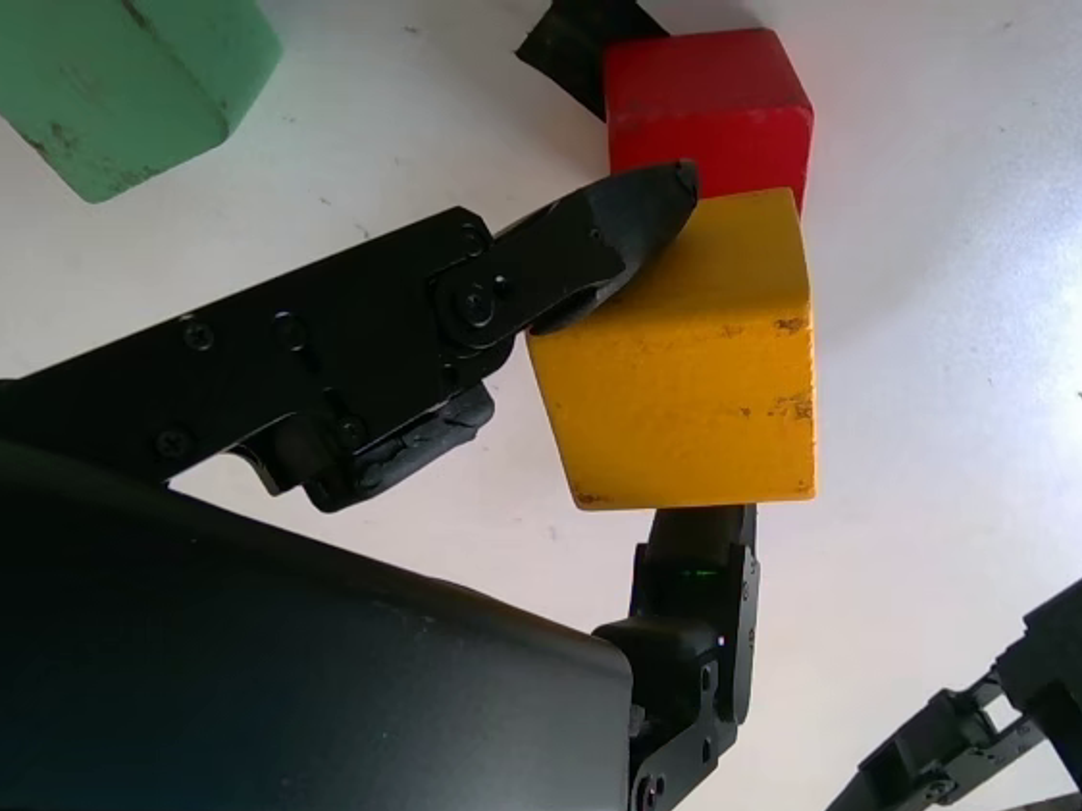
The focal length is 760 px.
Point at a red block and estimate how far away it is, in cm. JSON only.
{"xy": [707, 114], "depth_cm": 16.6}
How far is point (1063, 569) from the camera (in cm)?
37.4
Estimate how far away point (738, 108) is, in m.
0.166
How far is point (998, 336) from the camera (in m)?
0.270
